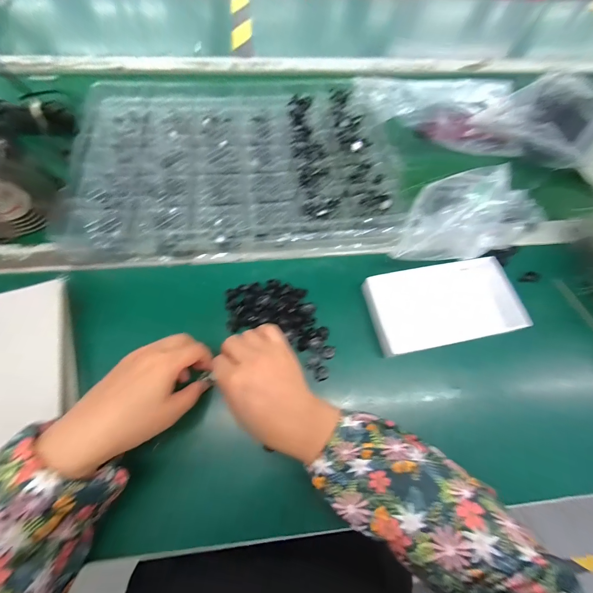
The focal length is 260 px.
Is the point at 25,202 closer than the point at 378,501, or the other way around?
the point at 378,501

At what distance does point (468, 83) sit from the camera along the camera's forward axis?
541 millimetres

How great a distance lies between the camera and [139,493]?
26.2 centimetres

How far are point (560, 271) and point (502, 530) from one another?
378 mm

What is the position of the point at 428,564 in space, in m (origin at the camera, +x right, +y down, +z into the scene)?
(0.097, 0.198, 0.195)

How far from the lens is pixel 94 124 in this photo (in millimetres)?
392

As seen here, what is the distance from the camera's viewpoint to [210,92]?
45.4cm

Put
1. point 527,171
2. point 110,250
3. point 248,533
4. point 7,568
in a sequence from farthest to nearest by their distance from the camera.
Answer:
point 527,171 > point 110,250 > point 248,533 > point 7,568

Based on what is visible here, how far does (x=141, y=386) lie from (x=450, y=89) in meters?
0.733

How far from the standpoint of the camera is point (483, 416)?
87.5cm

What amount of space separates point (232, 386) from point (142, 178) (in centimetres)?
31.5

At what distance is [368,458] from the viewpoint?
0.716 ft

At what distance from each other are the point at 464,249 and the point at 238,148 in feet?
1.145

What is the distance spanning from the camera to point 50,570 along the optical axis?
7.63 inches

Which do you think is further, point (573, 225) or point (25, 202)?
point (573, 225)

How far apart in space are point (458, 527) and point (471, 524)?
10 mm

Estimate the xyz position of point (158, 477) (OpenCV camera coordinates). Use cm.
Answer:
(-14.4, 18.9, 27.5)

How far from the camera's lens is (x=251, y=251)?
0.355 meters

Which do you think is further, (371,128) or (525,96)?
(525,96)

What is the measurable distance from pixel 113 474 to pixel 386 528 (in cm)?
21.9

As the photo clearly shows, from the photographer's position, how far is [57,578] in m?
0.199

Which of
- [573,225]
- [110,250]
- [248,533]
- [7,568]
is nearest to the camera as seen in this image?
[7,568]

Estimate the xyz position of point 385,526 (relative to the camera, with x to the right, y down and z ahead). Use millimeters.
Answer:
(69, 179, 205)
